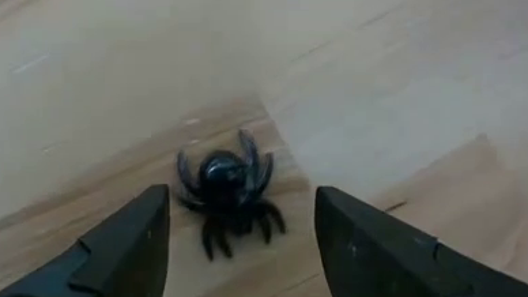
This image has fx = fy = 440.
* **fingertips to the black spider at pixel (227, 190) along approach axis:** 9mm
